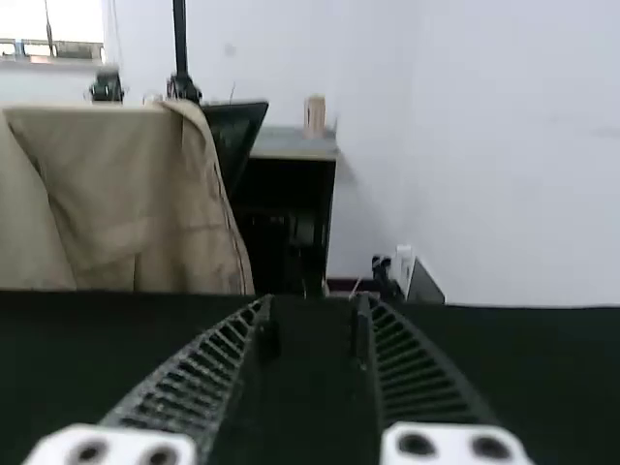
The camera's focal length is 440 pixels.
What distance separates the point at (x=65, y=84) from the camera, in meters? 2.005
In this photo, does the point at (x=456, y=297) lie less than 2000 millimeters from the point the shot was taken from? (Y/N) Y
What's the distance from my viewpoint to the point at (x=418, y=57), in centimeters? 175.1
